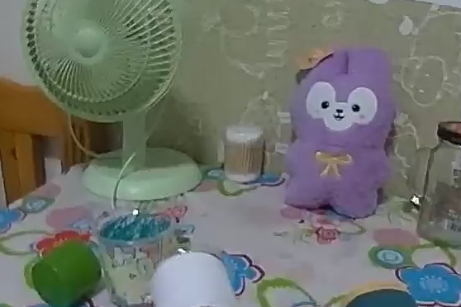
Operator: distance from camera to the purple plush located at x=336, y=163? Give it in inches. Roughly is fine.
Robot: 25 in.
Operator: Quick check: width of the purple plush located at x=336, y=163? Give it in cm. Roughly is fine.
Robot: I'd say 12 cm.
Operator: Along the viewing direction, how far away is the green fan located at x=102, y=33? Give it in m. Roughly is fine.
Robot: It's roughly 0.54 m from the lens.
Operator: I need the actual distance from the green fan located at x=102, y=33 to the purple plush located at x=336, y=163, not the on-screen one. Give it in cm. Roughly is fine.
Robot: They're about 33 cm apart.
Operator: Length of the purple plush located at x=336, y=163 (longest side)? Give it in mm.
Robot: Roughly 221 mm at its longest.
